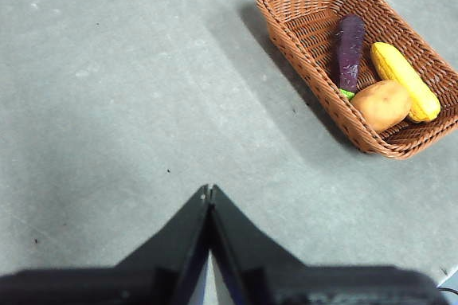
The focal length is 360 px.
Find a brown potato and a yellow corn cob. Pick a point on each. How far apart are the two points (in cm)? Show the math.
Brown potato: at (384, 103), depth ≈ 43.6 cm
Yellow corn cob: at (393, 67), depth ≈ 47.9 cm
Gap across the image ≈ 5.9 cm
Depth gap = 47.9 - 43.6 = 4.3 cm
Straight-line distance = sqrt(gap across the image^2 + depth gap^2) = sqrt(5.9^2 + 4.3^2) = 7.3 cm
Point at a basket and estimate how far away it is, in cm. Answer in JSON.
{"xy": [303, 8], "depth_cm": 55.8}
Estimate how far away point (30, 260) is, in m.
0.343
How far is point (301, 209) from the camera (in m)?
0.416
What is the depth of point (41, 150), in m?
0.402
